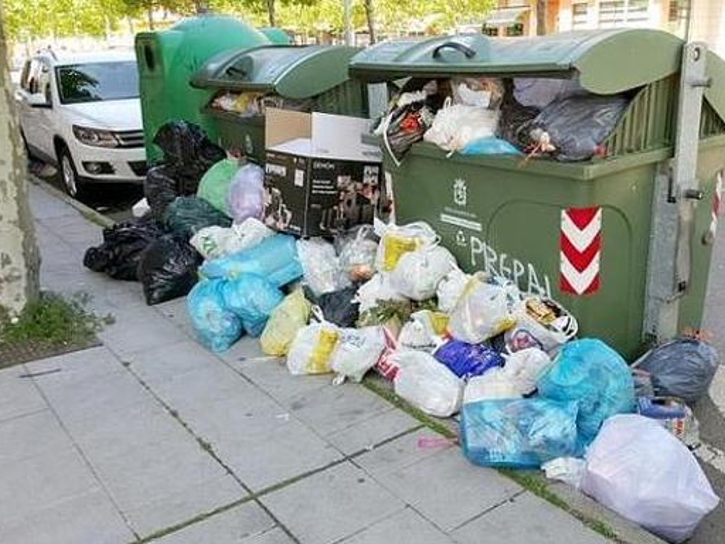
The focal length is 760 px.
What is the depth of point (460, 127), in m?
3.553
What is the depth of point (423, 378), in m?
3.324
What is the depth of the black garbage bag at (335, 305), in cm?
399.0
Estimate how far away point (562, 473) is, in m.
2.789
